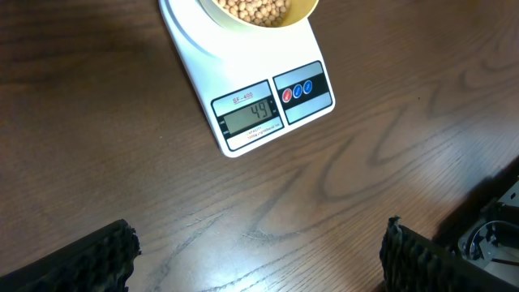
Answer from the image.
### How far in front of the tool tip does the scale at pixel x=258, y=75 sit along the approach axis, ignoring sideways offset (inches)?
8.2 in in the pointing direction.

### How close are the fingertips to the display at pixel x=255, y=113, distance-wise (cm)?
The display at pixel x=255, y=113 is 19.2 cm away.

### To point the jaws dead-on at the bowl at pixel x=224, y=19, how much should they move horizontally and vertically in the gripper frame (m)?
Go 0.031 m left and 0.070 m up.

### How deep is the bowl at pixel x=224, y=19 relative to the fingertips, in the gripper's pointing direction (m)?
0.172 m from the fingertips.

